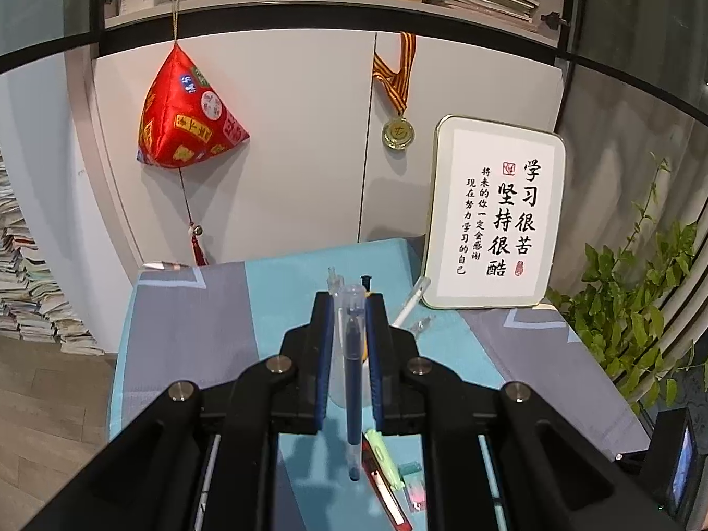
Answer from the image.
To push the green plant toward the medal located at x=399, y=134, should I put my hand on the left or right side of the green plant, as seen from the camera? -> right
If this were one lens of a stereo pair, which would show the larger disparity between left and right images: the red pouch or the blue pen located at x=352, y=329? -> the blue pen
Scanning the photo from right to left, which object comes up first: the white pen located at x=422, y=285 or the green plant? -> the green plant
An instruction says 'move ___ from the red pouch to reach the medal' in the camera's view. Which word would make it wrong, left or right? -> left
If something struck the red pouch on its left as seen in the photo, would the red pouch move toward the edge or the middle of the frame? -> the middle
